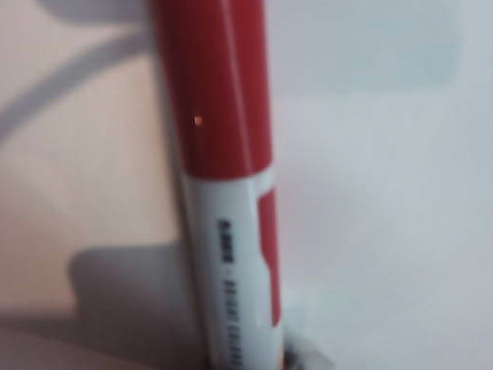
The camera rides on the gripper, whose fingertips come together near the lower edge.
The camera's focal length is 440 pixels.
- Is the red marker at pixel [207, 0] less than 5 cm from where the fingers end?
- no
